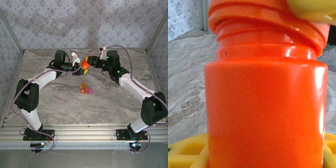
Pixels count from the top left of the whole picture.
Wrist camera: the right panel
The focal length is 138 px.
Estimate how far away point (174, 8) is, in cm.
49.0
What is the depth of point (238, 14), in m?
0.045
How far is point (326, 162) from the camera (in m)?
0.058
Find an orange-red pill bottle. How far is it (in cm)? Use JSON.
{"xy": [266, 98], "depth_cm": 4.7}
